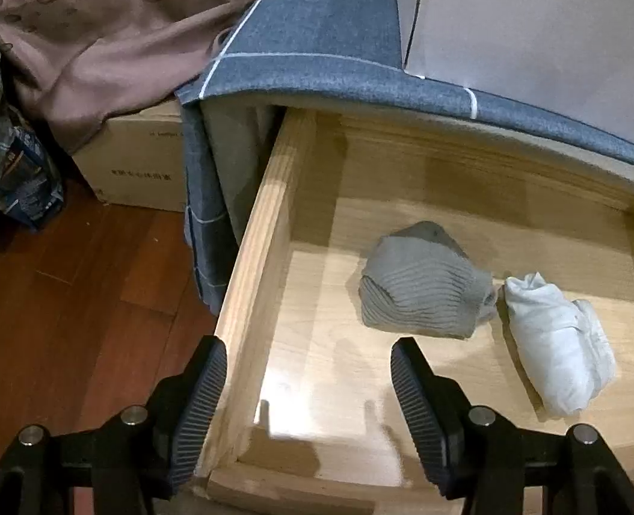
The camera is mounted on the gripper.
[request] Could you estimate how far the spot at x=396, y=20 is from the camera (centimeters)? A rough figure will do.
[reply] 19cm
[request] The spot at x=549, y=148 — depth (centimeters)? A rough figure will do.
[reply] 15cm
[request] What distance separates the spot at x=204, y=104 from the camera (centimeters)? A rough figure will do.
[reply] 17cm
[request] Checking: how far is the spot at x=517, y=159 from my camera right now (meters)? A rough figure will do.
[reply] 0.30m
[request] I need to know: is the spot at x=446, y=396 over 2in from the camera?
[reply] yes
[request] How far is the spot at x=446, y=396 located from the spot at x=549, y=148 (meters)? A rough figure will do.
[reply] 0.14m
